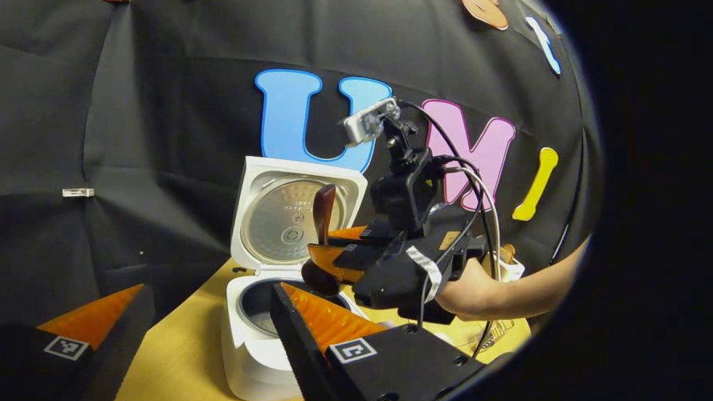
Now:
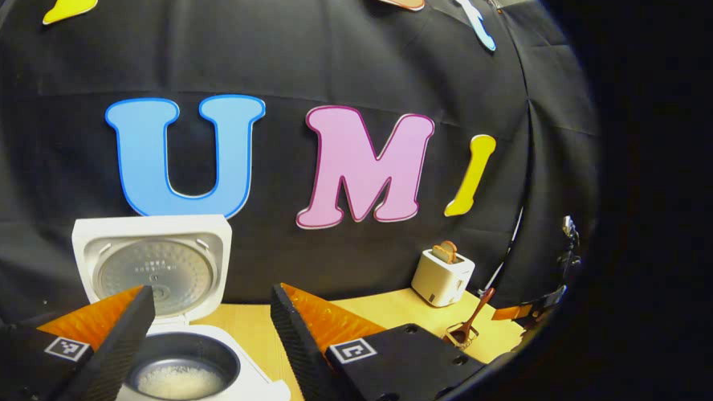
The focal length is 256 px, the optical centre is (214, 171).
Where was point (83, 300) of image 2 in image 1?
[180, 253]
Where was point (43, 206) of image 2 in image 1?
[170, 157]
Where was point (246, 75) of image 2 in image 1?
[376, 65]
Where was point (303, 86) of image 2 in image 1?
[420, 80]
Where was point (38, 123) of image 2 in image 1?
[181, 80]
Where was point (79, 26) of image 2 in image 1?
[224, 2]
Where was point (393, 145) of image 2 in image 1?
[483, 142]
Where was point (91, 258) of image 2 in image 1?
[253, 191]
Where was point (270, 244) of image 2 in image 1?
[376, 215]
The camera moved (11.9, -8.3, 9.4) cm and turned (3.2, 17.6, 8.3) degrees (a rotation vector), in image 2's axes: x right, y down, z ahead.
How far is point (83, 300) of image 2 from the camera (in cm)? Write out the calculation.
Same point in image 1: (180, 253)
Lens distortion: too large to triangulate
Estimated depth ≈ 67.8 cm
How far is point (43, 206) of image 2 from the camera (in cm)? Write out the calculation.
Same point in image 1: (170, 157)
Lens distortion: too large to triangulate
Estimated depth ≈ 59.5 cm
